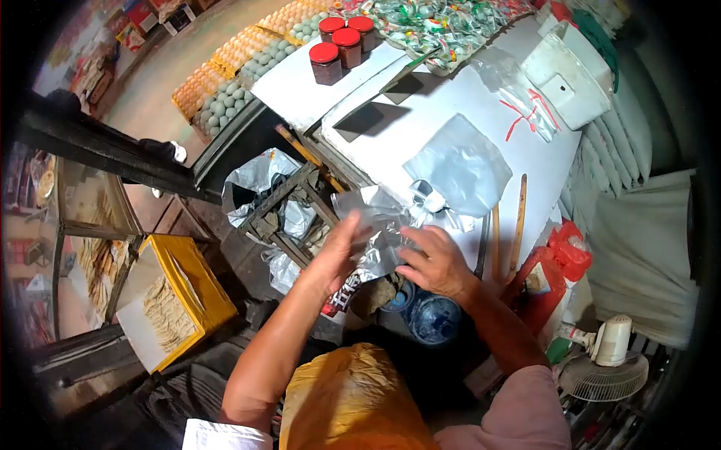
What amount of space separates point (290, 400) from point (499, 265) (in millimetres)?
669

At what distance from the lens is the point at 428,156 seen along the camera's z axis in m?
0.461

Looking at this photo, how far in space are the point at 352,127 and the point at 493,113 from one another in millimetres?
384

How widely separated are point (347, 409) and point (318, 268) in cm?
29.4

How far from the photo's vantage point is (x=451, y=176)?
453 mm

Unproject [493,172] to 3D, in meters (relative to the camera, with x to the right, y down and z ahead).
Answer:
(0.318, -0.130, 0.450)

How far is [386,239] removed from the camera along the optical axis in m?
0.443

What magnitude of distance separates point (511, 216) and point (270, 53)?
3.347 feet

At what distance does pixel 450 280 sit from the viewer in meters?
0.362

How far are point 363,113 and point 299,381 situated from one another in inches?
30.76

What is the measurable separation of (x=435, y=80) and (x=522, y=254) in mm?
498

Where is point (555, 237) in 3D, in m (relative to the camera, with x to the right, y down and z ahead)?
(0.610, 0.026, 0.503)

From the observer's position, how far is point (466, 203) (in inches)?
17.56

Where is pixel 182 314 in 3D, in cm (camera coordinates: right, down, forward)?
(-78.2, 39.0, 77.7)

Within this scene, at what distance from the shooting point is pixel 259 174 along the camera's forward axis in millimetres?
680

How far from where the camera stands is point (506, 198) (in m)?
0.456

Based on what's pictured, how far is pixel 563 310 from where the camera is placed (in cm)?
44.8

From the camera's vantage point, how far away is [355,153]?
477mm
